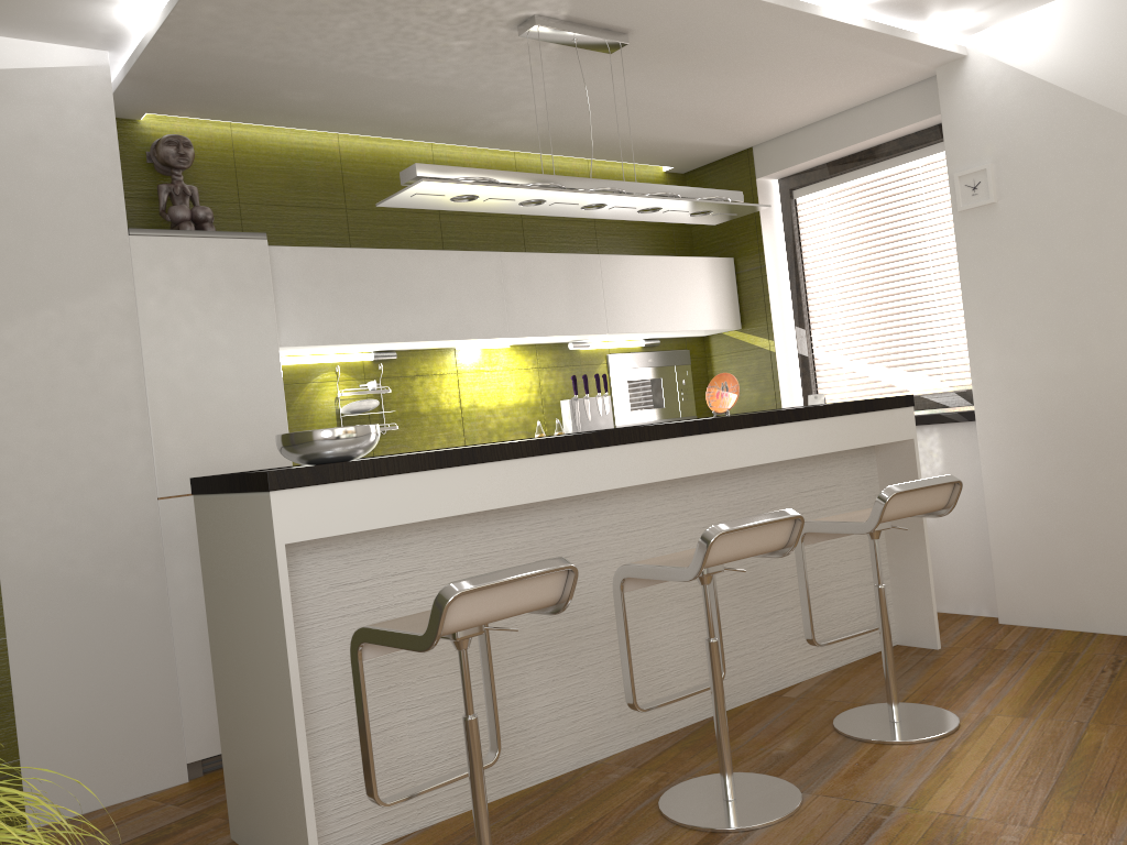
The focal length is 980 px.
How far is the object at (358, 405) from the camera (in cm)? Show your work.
Endpoints: (340, 409), (379, 403)
Real span ≈ 18.6 cm
Apparent span = √((379 - 340)² + (409 - 403)²) = 39 px
Depth = focal length × real span / apparent span = 980 × 18.6 / 39 = 467.4 cm
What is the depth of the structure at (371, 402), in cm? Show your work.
Endpoints: (381, 362), (381, 431)
Real span ≈ 32.8 cm
Apparent span = 431 - 362 = 69 px
Depth = focal length × real span / apparent span = 980 × 32.8 / 69 = 465.9 cm
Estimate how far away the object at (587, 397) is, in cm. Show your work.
Endpoints: (584, 374), (589, 421)
Real span ≈ 25.8 cm
Apparent span = √((589 - 584)² + (421 - 374)²) = 47 px
Depth = focal length × real span / apparent span = 980 × 25.8 / 47 = 538.0 cm
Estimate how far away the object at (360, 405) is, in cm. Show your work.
Endpoints: (340, 410), (379, 403)
Real span ≈ 18.9 cm
Apparent span = √((379 - 340)² + (410 - 403)²) = 40 px
Depth = focal length × real span / apparent span = 980 × 18.9 / 40 = 463.1 cm
